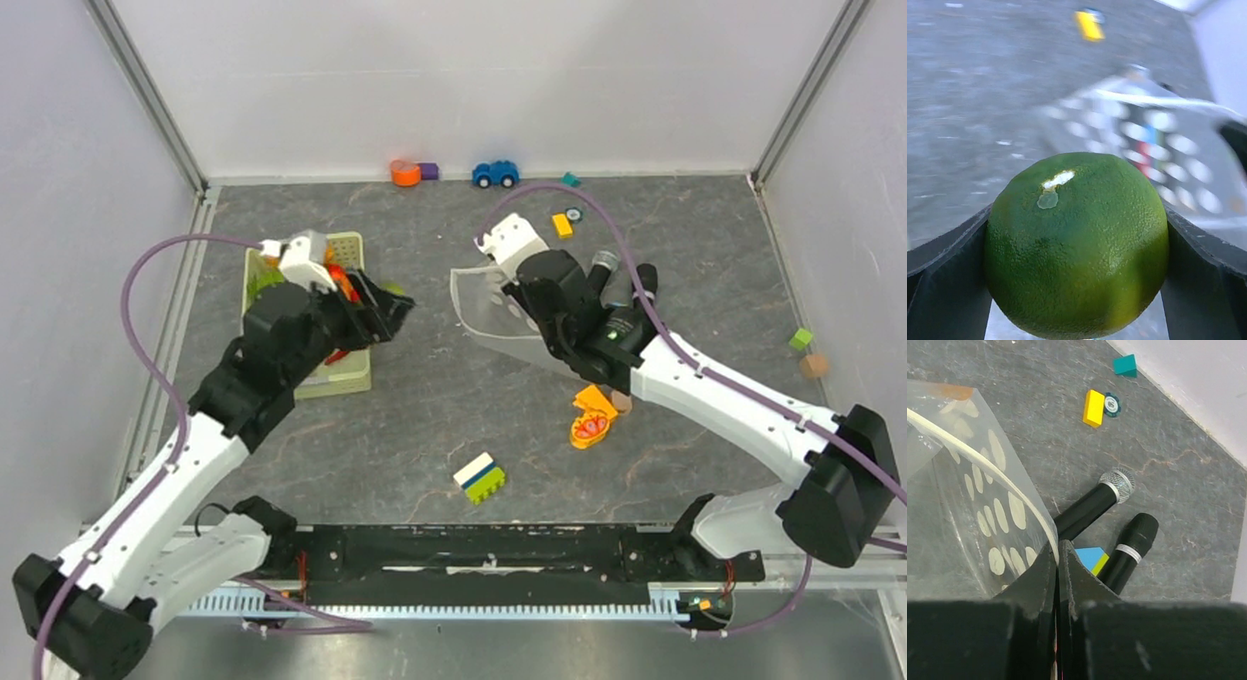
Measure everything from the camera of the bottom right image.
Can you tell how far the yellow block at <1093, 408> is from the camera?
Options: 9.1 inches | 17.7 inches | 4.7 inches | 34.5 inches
17.7 inches
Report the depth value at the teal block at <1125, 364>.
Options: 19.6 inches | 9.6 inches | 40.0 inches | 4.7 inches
19.6 inches
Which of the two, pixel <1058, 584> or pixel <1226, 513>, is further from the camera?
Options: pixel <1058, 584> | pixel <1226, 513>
pixel <1226, 513>
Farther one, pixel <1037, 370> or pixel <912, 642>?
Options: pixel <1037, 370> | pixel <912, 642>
pixel <1037, 370>
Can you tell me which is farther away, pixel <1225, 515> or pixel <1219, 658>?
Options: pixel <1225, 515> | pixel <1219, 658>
pixel <1225, 515>
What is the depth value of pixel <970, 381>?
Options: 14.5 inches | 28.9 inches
14.5 inches
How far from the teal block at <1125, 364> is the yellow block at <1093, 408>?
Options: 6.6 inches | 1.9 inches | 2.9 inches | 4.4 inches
4.4 inches
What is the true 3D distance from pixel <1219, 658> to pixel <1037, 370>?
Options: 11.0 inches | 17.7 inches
17.7 inches
